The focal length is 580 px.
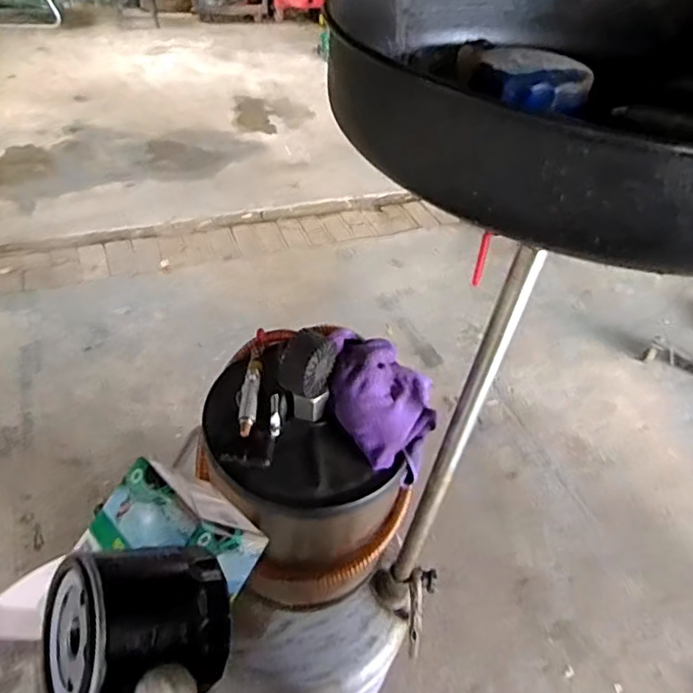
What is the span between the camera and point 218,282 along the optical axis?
2.543 metres

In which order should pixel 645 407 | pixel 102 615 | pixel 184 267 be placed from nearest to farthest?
1. pixel 102 615
2. pixel 645 407
3. pixel 184 267

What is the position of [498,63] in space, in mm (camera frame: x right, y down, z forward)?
(91, -172, 346)

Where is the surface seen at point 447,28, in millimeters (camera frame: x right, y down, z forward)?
(96, -306, 540)

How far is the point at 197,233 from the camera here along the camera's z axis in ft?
9.242

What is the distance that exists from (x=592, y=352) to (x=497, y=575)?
1180 millimetres

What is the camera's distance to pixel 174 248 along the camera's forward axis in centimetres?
272.6

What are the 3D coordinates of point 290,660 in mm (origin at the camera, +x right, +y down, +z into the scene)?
(-87, 459, 887)

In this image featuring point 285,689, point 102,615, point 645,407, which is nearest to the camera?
point 102,615

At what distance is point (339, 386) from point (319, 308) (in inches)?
69.23

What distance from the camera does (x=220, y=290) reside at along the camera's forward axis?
98.63 inches

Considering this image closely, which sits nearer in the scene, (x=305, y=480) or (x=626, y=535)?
(x=305, y=480)

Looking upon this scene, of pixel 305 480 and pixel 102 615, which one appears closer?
pixel 102 615

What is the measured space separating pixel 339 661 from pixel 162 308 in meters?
1.768

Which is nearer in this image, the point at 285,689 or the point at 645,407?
the point at 285,689

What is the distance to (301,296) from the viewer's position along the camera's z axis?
2.543 m

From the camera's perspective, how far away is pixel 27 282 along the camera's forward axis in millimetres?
2439

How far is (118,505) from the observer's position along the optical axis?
397 mm

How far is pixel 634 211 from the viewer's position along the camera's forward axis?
0.269m

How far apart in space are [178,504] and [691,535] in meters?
2.069

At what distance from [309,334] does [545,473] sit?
1.664 m

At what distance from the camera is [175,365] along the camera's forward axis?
2.166 metres

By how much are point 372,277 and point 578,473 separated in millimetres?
1265
